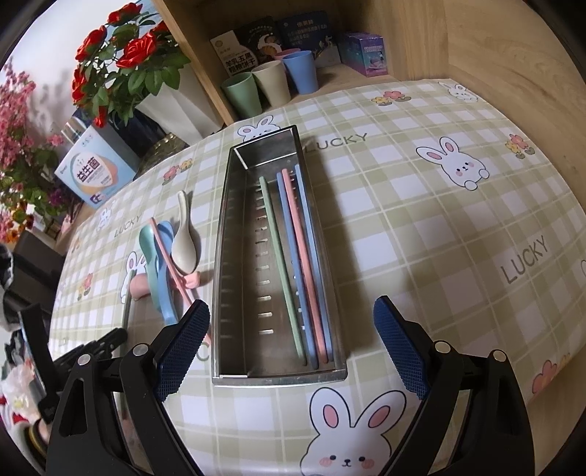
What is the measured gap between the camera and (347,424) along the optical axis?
0.127m

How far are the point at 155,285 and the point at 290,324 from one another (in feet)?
0.551

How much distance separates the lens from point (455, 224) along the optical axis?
0.178 m

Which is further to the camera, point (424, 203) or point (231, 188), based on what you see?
point (231, 188)

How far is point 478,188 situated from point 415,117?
0.162 meters

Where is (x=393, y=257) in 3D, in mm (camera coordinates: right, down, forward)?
(92, 13, 186)

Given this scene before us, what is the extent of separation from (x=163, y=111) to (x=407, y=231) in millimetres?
488

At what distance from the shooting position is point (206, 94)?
1.281 ft

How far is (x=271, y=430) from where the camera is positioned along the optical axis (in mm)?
139

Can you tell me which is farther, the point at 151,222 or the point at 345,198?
the point at 151,222

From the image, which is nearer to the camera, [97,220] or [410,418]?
[410,418]

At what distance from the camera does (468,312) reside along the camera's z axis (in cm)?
13.8

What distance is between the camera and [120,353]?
0.221m

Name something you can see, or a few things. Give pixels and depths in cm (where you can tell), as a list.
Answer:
- green chopstick (282, 264): 21.4 cm
- wooden shelf wall (475, 36)
- metal tray (227, 256): 20.5 cm

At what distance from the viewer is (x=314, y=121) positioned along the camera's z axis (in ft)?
1.100

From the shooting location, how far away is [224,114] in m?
0.397

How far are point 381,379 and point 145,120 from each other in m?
0.841

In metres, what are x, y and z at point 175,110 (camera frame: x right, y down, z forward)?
(-0.235, -0.277, 0.368)
